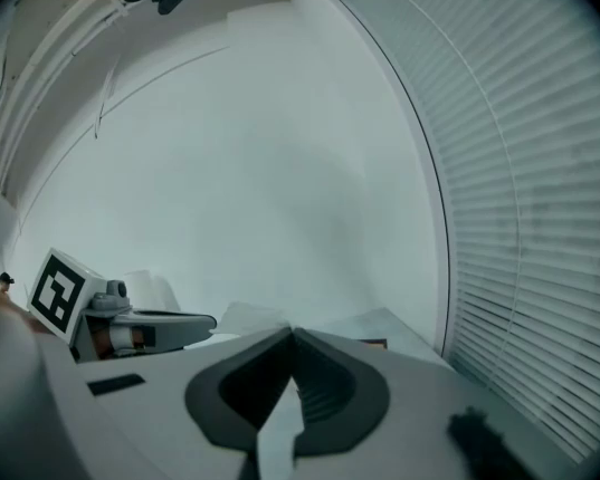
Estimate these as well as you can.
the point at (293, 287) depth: 23.5 inches
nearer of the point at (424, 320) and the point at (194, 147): the point at (424, 320)
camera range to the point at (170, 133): 21.5 inches
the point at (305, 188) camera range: 23.0 inches
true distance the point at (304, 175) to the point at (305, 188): 1.8 inches
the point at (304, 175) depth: 22.9 inches
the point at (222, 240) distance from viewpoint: 22.7 inches
